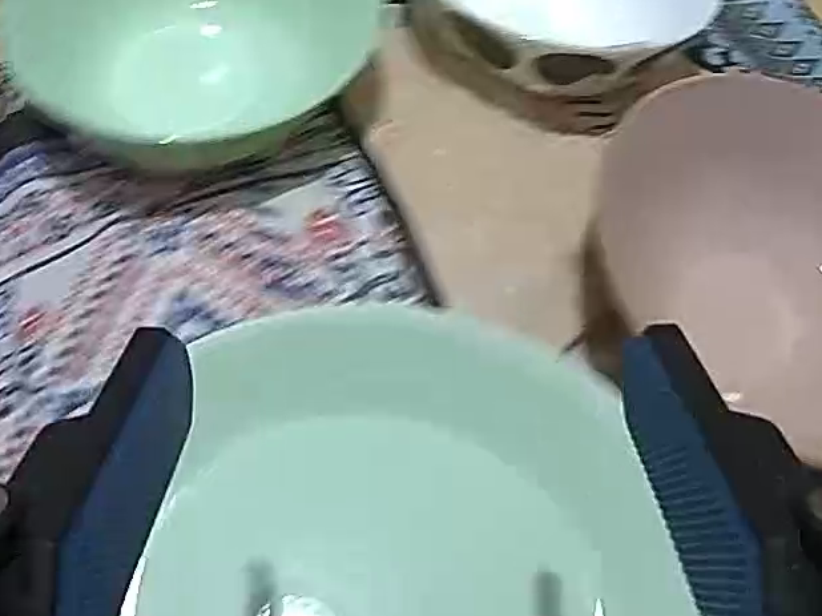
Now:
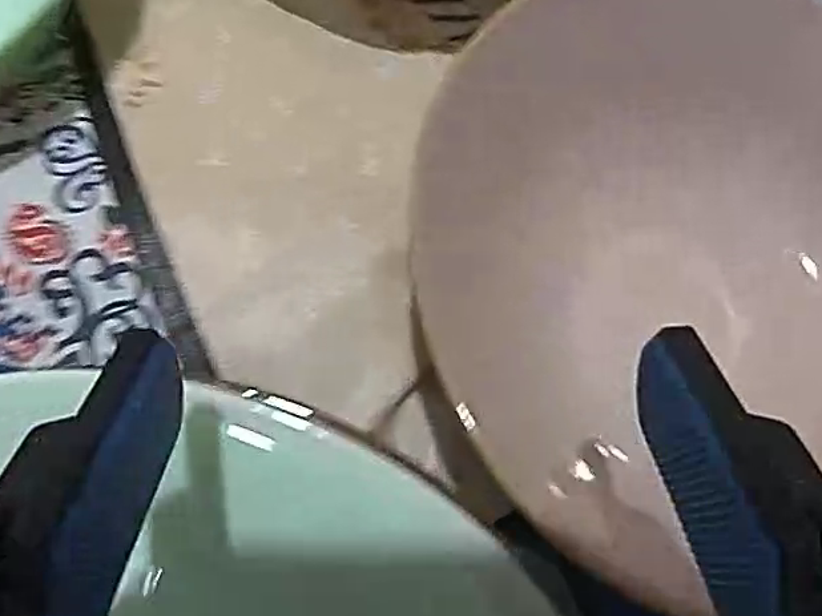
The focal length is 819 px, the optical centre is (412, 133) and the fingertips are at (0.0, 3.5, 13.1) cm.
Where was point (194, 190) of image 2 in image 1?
[436, 209]
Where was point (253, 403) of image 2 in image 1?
[509, 336]
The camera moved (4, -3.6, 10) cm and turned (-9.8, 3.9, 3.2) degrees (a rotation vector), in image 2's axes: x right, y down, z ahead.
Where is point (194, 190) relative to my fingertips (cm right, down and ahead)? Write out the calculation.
Match in image 1: (436, 209)
Lens distortion: small
With the camera's turn undone = (436, 209) rotated by (9.8, -3.9, -3.2) degrees = (380, 69)
Shift in x = 380 - 194 = 186 px
Pixels from centre = 380 - 412 = -32 px
Depth = (focal length * move right - pixels from centre * move ahead) / shift = (819 * 4 - (-32) * 10) / 186 = (3276 - (-320)) / 186 = 3596 / 186 = 19.3 cm
Right of the camera = (x - centre x) * depth / focal length = (194 - 412) * 19.3 / 819 = -5.1 cm
Down from the camera = (y - centre y) * depth / focal length = (190 - 133) * 19.3 / 819 = 1.3 cm
From the fingertips = (right, down, depth) - fingertips = (-5.1, 1.3, 19.3) - (0.0, 3.5, 13.1) = (-5.1, -2.2, 6.2) cm
If I closed now, would that point be between the fingertips? no
